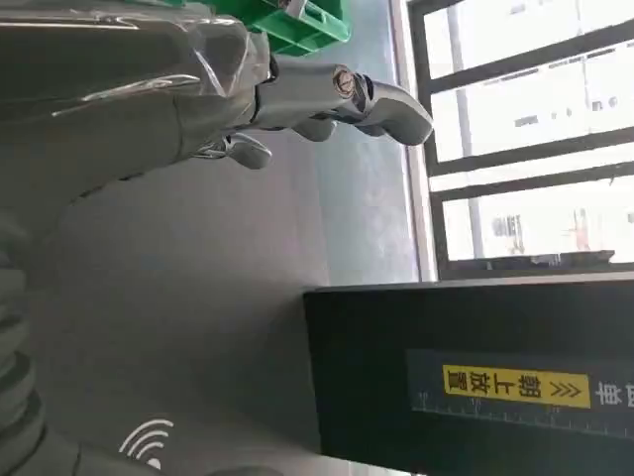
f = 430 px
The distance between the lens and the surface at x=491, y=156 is 1.140 meters.
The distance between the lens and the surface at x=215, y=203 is 0.242 meters.
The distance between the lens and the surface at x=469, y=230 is 1.158 meters.
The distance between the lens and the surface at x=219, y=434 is 0.219 meters.
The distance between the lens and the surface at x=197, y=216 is 0.230 meters.
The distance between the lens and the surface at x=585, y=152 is 1.009 meters.
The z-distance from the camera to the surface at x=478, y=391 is 0.234 meters.
